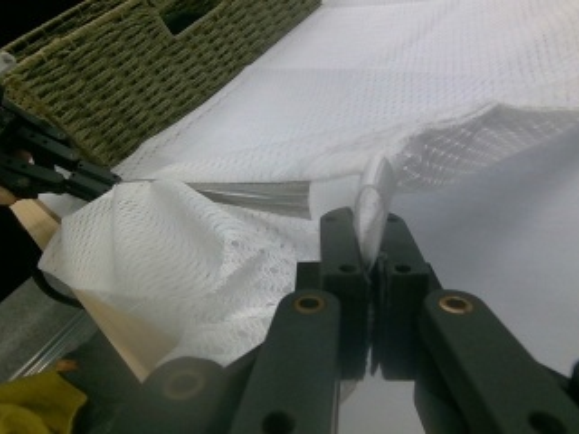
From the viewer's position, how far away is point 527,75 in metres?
0.256

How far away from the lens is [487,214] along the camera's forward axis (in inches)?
7.66

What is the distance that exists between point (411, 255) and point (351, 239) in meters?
0.015

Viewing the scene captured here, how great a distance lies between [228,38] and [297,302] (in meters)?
0.460

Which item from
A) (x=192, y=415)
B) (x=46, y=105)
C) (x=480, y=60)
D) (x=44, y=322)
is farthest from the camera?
(x=44, y=322)

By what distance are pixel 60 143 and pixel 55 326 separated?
1345 millimetres

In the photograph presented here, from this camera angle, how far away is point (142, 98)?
0.418 m

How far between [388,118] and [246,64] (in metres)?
0.260

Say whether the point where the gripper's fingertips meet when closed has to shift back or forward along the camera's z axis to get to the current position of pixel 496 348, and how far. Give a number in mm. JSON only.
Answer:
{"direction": "back", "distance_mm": 55}

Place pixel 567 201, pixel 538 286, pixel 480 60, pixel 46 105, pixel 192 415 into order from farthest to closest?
pixel 46 105, pixel 480 60, pixel 567 201, pixel 538 286, pixel 192 415

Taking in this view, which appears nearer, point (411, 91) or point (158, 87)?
point (411, 91)

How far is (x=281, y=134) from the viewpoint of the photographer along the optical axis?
33.9cm

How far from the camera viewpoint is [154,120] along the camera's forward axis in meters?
0.431

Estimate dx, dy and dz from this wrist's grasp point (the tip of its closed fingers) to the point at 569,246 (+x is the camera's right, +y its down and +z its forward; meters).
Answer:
(0.107, 0.007, 0.054)

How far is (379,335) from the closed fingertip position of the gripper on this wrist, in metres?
0.035

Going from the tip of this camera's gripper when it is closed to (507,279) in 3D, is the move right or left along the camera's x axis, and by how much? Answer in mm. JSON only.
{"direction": "right", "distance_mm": 79}

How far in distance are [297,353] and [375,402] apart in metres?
0.121

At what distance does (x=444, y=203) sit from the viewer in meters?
0.211

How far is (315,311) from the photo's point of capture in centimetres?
6.9

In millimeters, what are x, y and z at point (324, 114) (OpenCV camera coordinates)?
(31, -86, 330)

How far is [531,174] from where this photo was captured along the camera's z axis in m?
0.199

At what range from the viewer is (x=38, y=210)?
1.512 feet

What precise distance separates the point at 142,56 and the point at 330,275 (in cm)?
40.8

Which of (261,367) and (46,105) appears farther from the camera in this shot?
(46,105)

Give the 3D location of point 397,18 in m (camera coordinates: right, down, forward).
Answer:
(0.115, -0.211, 0.408)

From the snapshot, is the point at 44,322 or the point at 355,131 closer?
the point at 355,131

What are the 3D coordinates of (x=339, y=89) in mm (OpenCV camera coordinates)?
(46, -115, 353)
